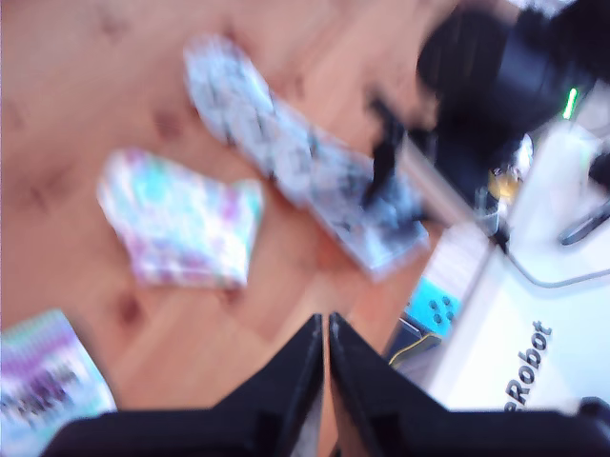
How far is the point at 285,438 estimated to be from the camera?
0.074 m

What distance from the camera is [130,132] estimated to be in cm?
38.3

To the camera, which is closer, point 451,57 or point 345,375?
point 345,375

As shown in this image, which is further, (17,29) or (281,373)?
(17,29)

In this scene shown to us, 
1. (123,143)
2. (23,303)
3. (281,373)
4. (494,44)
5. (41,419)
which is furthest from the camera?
(123,143)

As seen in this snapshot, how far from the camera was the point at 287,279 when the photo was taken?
37.1cm

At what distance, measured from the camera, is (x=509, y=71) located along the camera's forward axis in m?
0.232

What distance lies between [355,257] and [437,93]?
17.4 centimetres

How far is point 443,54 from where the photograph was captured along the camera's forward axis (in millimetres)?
243

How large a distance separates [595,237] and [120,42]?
1.672 feet

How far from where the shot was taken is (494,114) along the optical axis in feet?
0.839

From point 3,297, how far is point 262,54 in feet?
1.043

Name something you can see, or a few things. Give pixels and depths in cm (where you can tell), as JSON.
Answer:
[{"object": "flat tie-dye sock", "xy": [43, 380]}, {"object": "crumpled tie-dye sock", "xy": [182, 218]}, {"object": "bird socks", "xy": [295, 163], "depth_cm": 39.7}]

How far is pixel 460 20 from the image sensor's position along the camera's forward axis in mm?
232

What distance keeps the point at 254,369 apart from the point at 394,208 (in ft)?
0.618

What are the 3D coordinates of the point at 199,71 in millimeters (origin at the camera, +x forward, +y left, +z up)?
(413, 107, 155)

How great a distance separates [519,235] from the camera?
1.398 ft

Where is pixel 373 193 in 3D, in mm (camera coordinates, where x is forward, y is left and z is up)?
(388, -55, 36)
